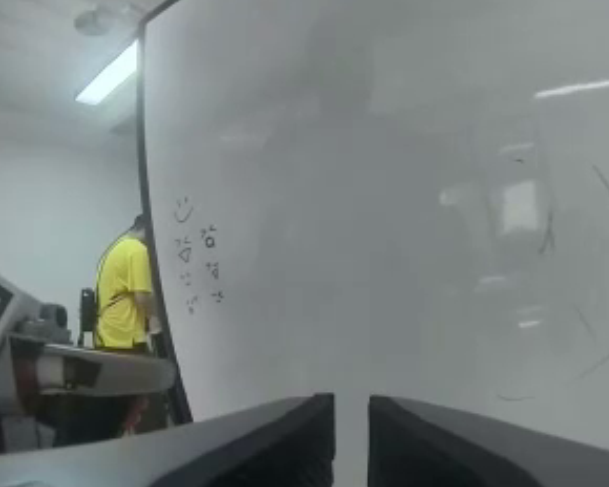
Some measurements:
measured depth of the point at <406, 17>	30.2 centimeters
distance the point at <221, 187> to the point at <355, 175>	19.0 centimeters
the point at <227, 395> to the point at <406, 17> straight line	55.2 centimeters
